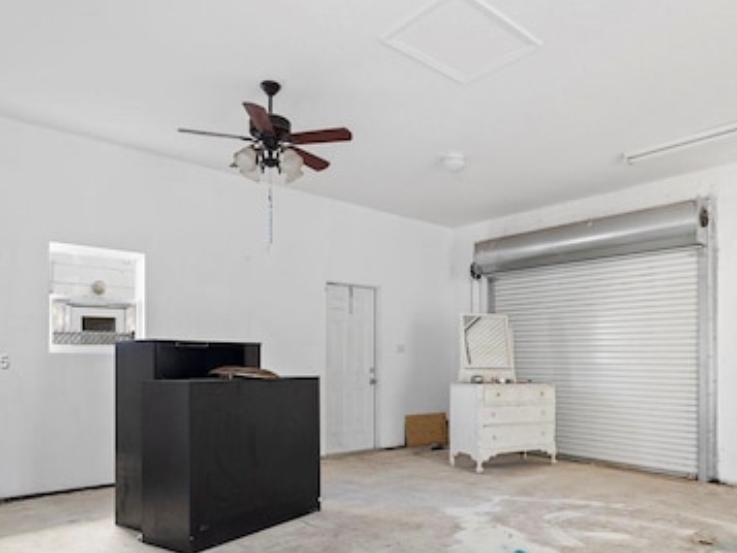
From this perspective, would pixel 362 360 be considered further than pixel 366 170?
Yes

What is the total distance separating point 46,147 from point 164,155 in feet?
3.13

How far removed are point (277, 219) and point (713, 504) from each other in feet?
16.4

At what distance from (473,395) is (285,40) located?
3.68 m

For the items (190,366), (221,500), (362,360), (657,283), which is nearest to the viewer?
(221,500)

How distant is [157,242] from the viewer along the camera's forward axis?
5428 mm

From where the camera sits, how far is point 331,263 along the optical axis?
663 cm

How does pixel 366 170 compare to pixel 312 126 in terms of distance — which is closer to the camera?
pixel 312 126

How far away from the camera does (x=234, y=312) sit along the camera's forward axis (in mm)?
5820

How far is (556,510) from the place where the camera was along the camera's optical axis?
3877 millimetres

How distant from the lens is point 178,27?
11.3 feet

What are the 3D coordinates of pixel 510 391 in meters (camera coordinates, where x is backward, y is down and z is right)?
(-5.69, 1.26, 1.55)

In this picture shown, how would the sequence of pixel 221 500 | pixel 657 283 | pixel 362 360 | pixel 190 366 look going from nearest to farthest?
pixel 221 500 < pixel 190 366 < pixel 657 283 < pixel 362 360

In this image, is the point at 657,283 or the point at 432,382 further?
the point at 432,382

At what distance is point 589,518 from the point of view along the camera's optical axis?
3644 millimetres

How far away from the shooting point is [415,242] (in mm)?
7510

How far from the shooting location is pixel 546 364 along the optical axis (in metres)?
6.59

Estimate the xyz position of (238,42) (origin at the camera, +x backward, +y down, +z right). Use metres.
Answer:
(-3.54, -1.32, -0.74)

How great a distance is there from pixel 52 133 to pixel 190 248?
4.63ft

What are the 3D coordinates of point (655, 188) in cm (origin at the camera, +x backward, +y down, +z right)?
(-579, -88, 304)

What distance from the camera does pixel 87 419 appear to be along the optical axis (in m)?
4.82

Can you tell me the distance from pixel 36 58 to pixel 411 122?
8.29ft

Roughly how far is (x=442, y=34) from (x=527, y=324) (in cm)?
434
